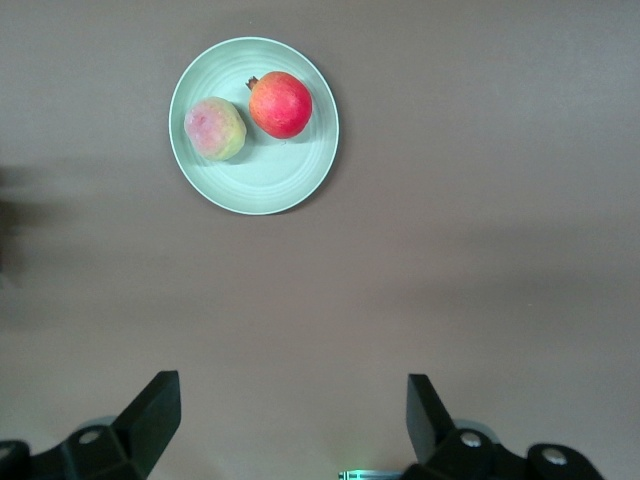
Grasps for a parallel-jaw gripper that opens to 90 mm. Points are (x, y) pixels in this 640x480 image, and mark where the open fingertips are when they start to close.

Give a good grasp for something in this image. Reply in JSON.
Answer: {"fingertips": [[215, 164], [219, 92]]}

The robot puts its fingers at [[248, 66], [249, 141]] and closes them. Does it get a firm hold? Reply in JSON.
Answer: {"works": false, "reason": "slips"}

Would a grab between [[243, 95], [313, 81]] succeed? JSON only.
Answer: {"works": true}

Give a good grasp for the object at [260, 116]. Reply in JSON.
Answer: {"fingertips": [[263, 137], [298, 72]]}

